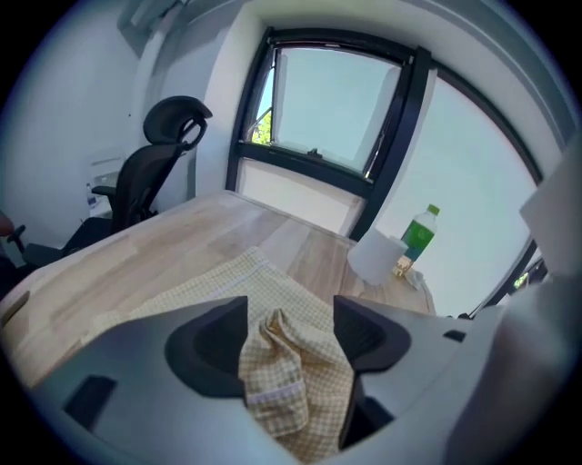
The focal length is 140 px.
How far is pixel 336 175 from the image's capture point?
652 millimetres

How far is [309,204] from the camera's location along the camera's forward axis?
32.29 inches

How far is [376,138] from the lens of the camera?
68.3cm

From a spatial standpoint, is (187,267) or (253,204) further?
(253,204)

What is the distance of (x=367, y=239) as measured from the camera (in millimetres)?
267

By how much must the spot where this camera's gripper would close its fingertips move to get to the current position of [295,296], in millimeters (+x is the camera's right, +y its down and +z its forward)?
(-2, 44, 80)

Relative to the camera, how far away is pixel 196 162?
59.5 centimetres

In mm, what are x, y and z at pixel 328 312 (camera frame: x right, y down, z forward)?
(56, 121, 180)

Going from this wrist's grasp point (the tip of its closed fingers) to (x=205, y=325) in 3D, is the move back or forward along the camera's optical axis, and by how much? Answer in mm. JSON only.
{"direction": "back", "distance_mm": 61}

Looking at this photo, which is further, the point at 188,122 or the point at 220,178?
the point at 220,178

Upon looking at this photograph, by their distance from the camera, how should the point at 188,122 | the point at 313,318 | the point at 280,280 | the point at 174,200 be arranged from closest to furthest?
the point at 313,318 < the point at 280,280 < the point at 188,122 < the point at 174,200

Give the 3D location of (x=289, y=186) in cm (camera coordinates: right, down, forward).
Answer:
(-0.8, -26.9, 81.6)

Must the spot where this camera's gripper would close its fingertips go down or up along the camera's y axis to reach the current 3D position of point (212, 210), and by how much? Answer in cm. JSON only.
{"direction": "up", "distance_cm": 10.7}

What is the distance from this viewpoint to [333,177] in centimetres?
66.4

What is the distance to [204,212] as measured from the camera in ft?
1.028

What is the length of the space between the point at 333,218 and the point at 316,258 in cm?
56.7

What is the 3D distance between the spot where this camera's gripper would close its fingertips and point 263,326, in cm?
7.7

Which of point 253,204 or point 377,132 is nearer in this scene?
point 253,204

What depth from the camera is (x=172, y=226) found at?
9.30 inches

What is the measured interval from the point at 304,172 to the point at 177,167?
2.502ft

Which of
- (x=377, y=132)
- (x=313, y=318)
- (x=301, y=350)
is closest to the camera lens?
(x=301, y=350)

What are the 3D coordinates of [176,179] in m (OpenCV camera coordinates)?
(-0.722, -0.325, 0.692)

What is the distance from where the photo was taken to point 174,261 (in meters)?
0.176

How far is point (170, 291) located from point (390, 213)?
35.75 inches

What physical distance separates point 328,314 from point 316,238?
0.688ft

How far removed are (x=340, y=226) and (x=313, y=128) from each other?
0.702 meters

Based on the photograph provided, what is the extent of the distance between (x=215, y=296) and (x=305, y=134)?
1072mm
